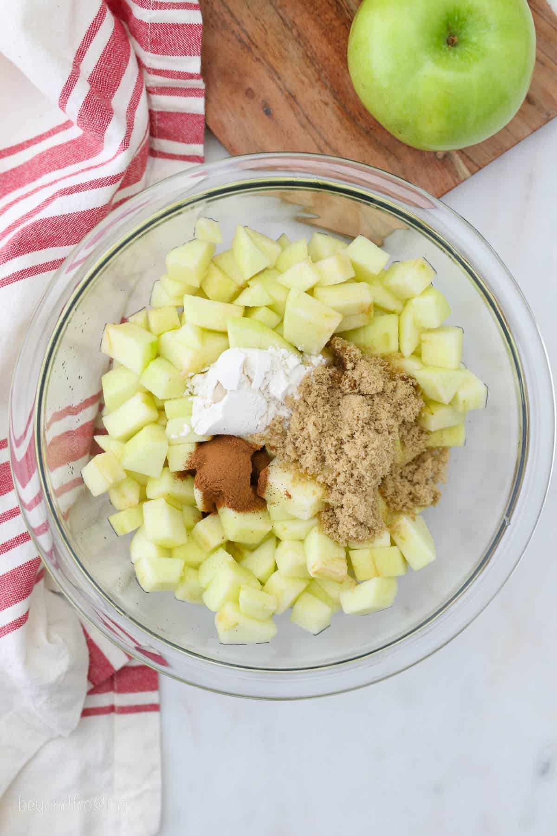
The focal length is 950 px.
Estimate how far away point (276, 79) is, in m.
0.50
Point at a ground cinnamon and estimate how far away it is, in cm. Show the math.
Pixel: (228, 473)
Opposite edges: (210, 441), (249, 510)
Apparent span = √((249 - 210)² + (510 - 441)²) = 79 px
Real span ≈ 3.8 cm
Distance from the camera = focal length · real span / apparent span = 950 · 3.8 / 79 = 45.7 cm
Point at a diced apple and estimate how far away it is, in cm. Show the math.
Pixel: (255, 335)
Opposite edges: (228, 329), (296, 351)
Apparent span = √((296 - 228)² + (351 - 329)²) = 71 px
Real span ≈ 3.4 cm
Distance from the camera = focal length · real span / apparent span = 950 · 3.4 / 71 = 45.5 cm
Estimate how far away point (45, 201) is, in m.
0.49
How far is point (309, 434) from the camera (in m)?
0.45
